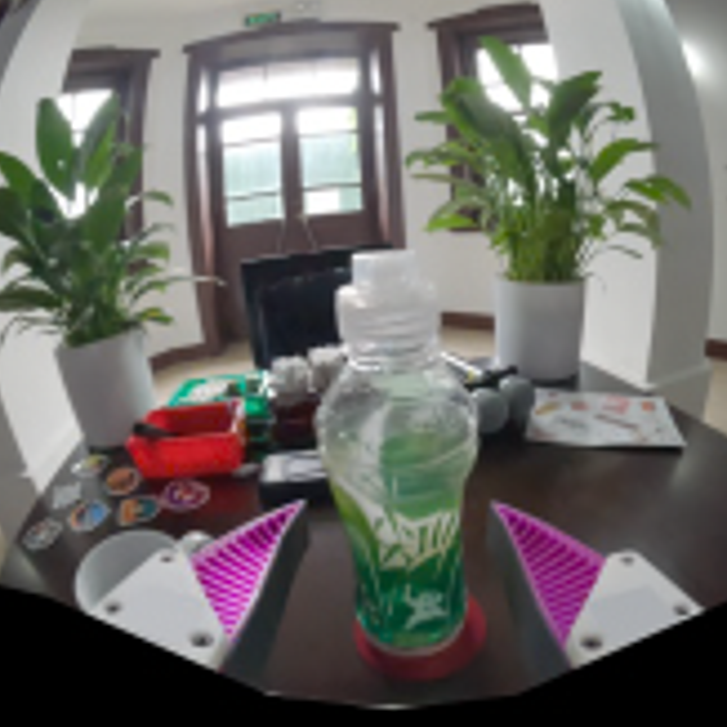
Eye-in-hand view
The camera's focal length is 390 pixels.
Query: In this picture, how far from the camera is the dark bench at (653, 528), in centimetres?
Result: 24.5
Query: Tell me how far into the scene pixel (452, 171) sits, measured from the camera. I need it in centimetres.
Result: 301.9
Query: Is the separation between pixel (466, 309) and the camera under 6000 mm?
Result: yes
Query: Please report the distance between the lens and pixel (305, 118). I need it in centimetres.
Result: 308.4
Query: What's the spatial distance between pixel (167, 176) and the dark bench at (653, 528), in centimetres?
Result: 359.2
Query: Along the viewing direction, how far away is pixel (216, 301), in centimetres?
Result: 340.4
